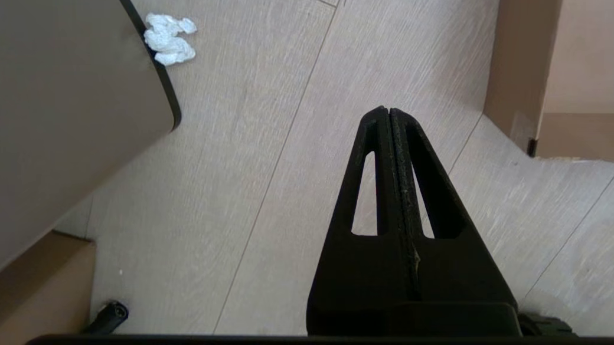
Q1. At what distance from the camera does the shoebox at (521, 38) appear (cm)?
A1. 35.4

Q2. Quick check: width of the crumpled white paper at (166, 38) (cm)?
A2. 4.2

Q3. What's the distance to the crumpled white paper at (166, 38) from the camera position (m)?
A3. 0.398

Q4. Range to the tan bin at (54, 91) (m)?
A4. 0.279

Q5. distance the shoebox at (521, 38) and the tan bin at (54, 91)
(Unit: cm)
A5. 38.6

